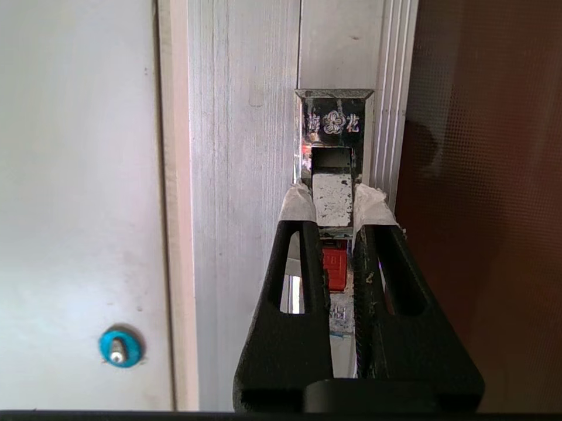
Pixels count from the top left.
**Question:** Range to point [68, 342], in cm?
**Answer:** Roughly 42.7 centimeters

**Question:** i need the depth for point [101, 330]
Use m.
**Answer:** Roughly 0.421 meters

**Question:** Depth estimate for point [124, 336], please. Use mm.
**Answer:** Roughly 418 millimeters

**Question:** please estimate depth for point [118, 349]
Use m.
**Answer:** Roughly 0.422 meters

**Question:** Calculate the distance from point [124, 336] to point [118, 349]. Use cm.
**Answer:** Roughly 1.9 centimeters

